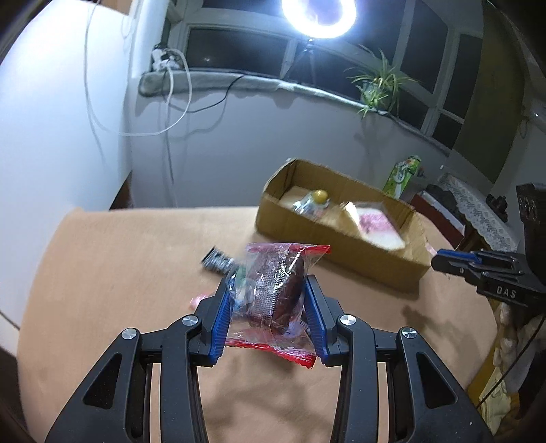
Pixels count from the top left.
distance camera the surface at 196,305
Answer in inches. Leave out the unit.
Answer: 7.5
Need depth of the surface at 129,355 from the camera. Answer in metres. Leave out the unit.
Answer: 0.051
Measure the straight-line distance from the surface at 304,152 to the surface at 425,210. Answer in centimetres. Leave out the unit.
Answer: 58.8
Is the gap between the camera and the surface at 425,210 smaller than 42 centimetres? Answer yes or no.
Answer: No
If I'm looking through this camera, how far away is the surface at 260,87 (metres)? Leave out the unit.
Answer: 0.531
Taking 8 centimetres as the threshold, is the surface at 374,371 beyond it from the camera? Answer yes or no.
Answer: No
